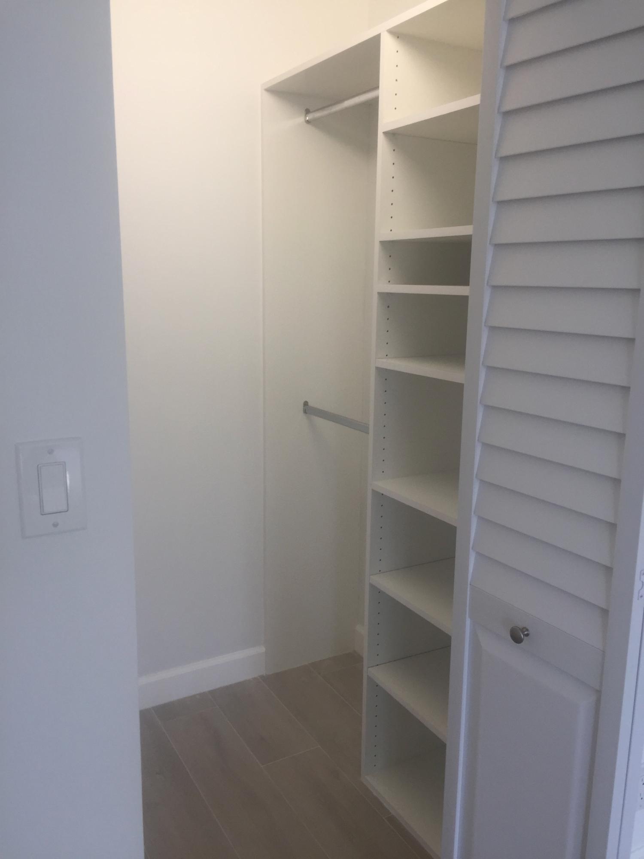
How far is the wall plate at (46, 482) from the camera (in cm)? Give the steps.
Edges: (51, 440), (51, 535)
Actual size ≈ 12.0 cm
Size in the image = 535 - 440 = 95 px
Focal length ≈ 720 px
Depth = focal length * actual size / size in the image = 720 * 12.0 / 95 = 90.9 cm
